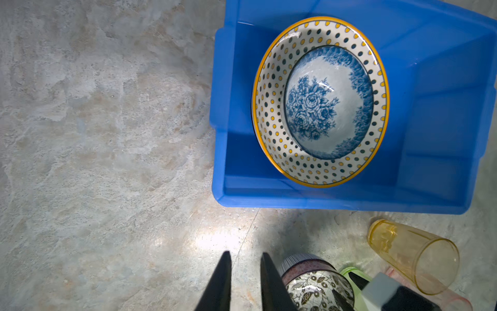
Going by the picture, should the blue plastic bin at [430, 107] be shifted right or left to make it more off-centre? right
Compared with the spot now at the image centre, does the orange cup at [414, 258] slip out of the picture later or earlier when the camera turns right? later
